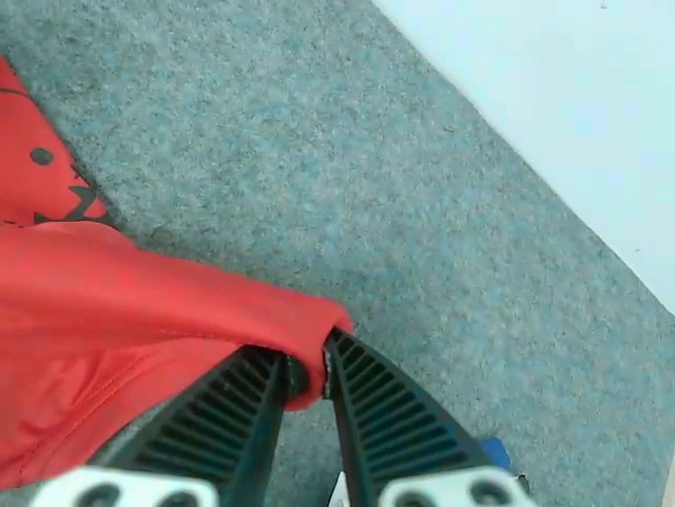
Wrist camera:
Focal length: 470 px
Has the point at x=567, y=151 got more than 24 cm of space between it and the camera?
yes
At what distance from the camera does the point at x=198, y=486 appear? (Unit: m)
I'd say 0.072 m.
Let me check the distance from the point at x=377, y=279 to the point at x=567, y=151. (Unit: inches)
approx 8.4 in
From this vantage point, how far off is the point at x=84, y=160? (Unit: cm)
It's about 27.0 cm away.
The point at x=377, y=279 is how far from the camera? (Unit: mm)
Around 348 mm.
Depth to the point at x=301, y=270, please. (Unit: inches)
That's 12.7 in.
